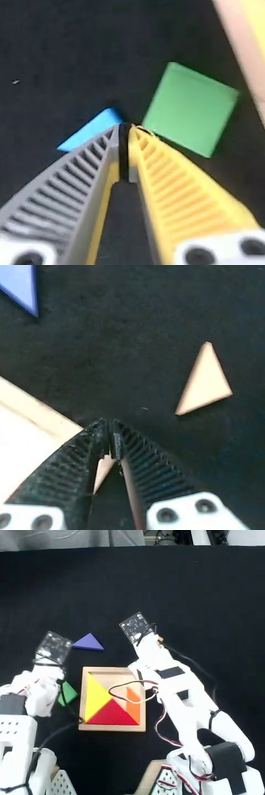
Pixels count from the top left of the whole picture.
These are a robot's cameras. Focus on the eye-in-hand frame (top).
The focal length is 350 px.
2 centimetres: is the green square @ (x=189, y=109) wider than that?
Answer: Yes
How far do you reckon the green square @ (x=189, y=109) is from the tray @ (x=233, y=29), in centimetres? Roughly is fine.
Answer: Just about 4 centimetres.
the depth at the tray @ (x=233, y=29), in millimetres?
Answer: Roughly 164 millimetres.
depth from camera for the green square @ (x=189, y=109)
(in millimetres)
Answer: 165 millimetres.
